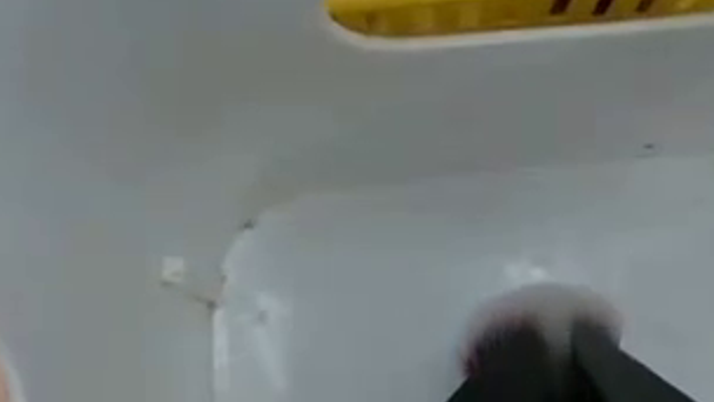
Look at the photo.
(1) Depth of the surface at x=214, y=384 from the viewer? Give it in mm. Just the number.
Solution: 146
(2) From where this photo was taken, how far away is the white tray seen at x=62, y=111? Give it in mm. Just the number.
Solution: 95
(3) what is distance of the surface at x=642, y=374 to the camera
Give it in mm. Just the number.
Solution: 84
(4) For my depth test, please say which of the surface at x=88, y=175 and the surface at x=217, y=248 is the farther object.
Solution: surface at x=217, y=248
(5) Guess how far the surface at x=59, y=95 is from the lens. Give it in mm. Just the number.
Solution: 94
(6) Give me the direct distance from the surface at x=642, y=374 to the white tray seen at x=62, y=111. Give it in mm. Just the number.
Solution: 74
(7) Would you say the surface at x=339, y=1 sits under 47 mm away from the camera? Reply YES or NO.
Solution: NO.
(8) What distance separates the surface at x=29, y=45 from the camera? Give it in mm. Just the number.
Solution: 87
